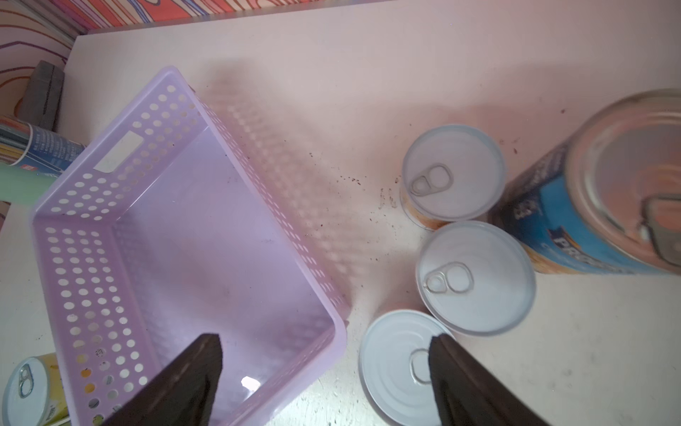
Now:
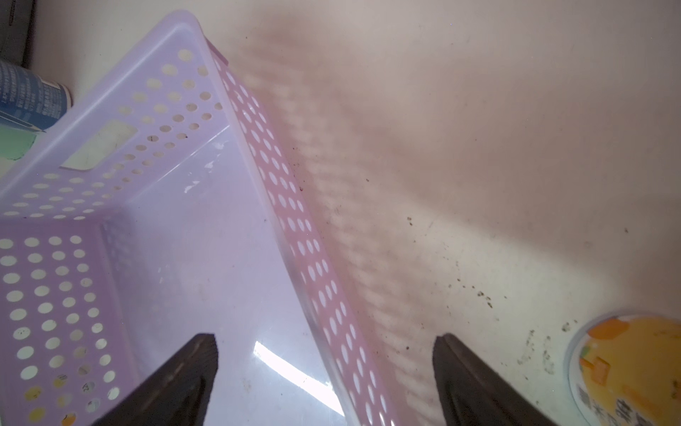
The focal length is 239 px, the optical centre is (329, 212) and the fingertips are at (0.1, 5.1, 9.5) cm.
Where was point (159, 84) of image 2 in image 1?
[156, 107]
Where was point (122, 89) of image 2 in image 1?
[138, 109]
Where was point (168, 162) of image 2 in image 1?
[161, 166]
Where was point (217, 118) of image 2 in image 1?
[193, 129]
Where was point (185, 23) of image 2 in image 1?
[171, 71]
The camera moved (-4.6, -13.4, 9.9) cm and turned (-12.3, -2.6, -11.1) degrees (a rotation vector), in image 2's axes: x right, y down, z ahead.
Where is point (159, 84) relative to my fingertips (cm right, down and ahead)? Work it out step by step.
In image 1: (156, 107)
Lens distortion: small, but non-square pixels can throw off triangulation
Estimated depth ~ 16.2 cm
Right of the camera ~ -11.5 cm
Down from the camera ~ -8.1 cm
From the fingertips = (right, down, depth) - fingertips = (-11.5, -8.1, 16.2) - (0.1, 5.1, 9.5) = (-11.6, -13.2, 6.7) cm
Would the fingertips close on that exact spot? no
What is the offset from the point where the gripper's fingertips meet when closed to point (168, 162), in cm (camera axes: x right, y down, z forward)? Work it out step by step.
In image 1: (161, 166)
Lens distortion: small
Without the rotation = (161, 166) rotated by (12.3, 2.6, 11.1) degrees = (181, 79)
Parallax in y = 79 - 162 = -83 px
Pixels from centre = 79 - 212 = -133 px
Depth = (focal length * move down - pixels from centre * move ahead) / parallax = (239 * (-13.4) - (-133) * 9.9) / (-83) = (-3202.6 - (-1316.7)) / (-83) = -1885.9 / (-83) = 22.7 cm
Right of the camera ~ -15.3 cm
Down from the camera ~ -4.4 cm
From the fingertips = (right, down, depth) - fingertips = (-15.3, -4.4, 22.7) - (0.1, 5.1, 9.5) = (-15.4, -9.5, 13.2) cm
Would the fingertips close on that exact spot? no
